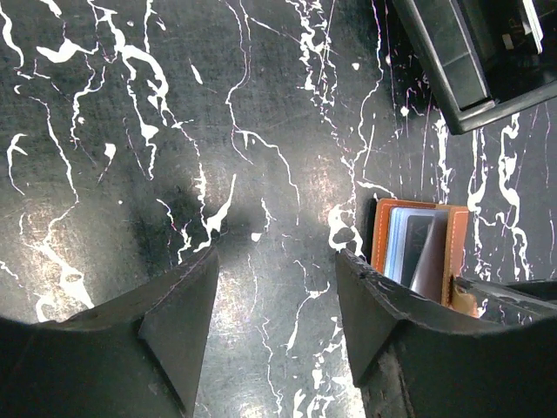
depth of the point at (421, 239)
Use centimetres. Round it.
25
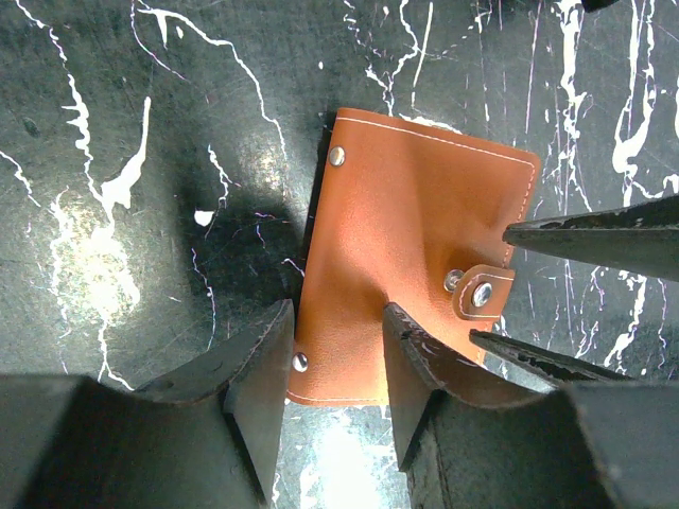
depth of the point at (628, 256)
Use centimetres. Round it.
12
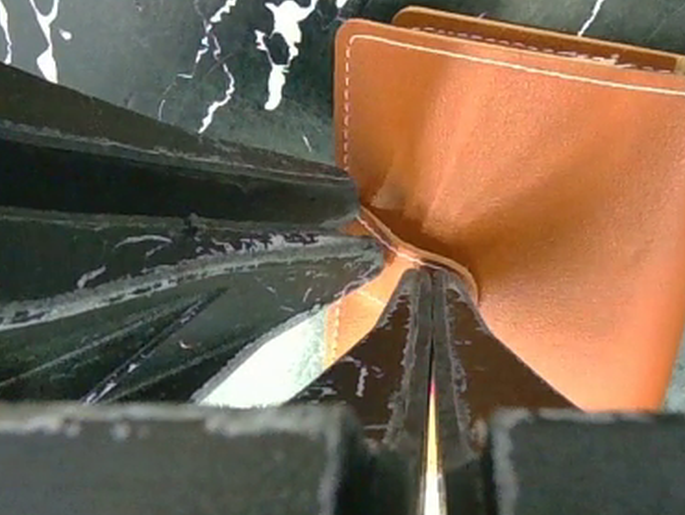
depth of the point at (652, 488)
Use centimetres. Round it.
3
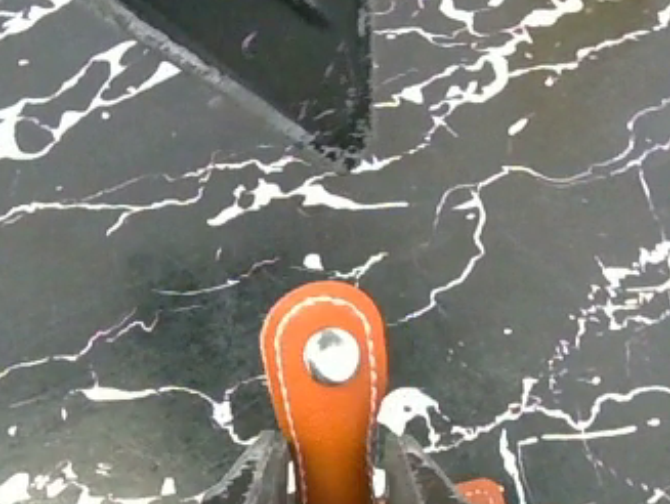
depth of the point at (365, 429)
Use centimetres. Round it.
15
